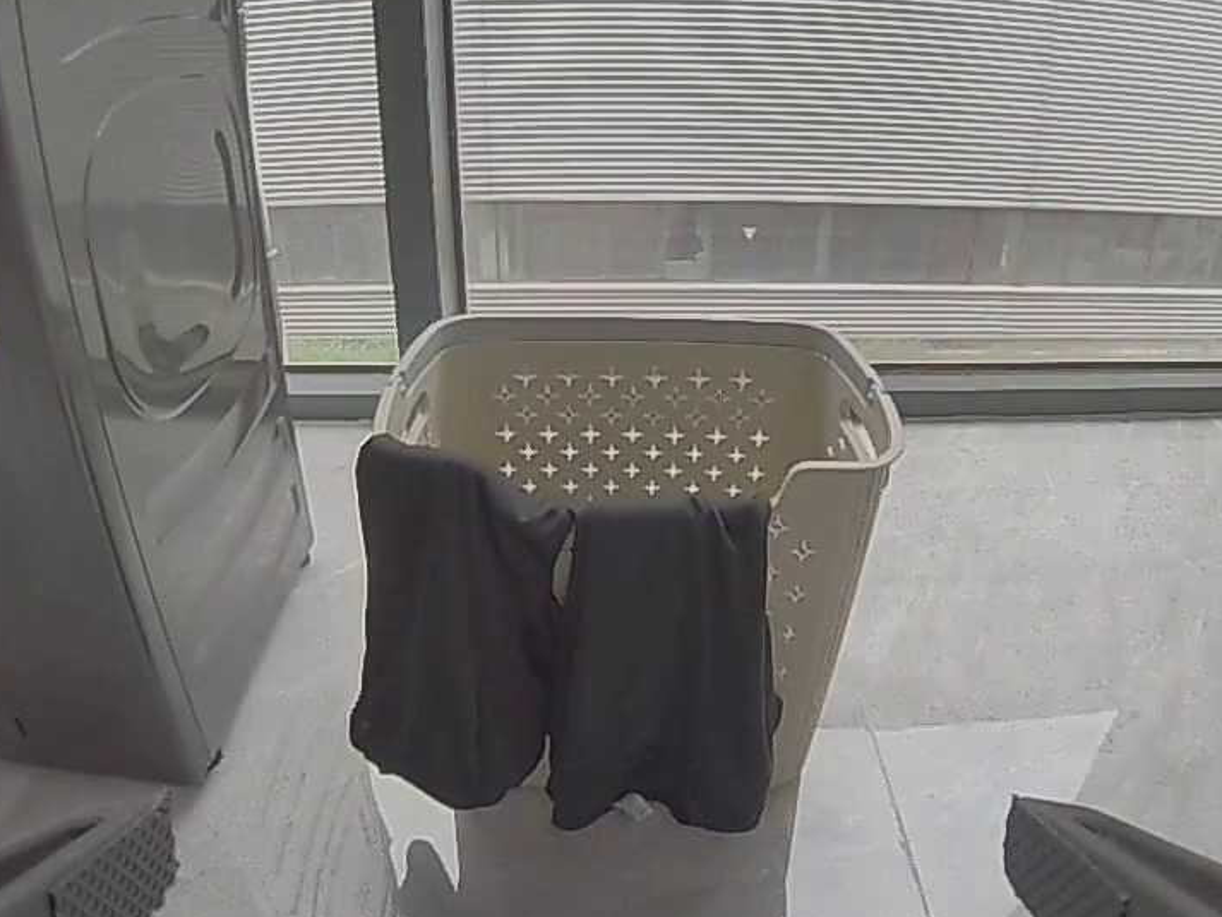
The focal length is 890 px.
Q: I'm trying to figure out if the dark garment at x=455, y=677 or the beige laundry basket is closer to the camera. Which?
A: the dark garment
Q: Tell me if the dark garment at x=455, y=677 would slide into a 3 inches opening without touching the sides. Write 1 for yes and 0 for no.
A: 0
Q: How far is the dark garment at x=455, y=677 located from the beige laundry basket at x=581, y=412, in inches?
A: 12.5 inches
